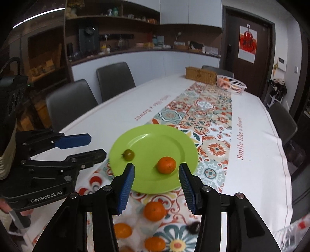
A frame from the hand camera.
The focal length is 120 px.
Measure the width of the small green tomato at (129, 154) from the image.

roughly 2.9 centimeters

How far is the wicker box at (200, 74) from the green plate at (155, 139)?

I get 77.4 centimeters.

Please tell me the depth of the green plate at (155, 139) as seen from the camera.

Estimated at 34.4 centimeters.

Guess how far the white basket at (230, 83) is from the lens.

Approximately 67.6 centimeters.

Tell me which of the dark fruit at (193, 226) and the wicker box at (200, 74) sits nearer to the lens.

That's the dark fruit.

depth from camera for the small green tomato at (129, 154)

Depth: 27.7 centimeters.

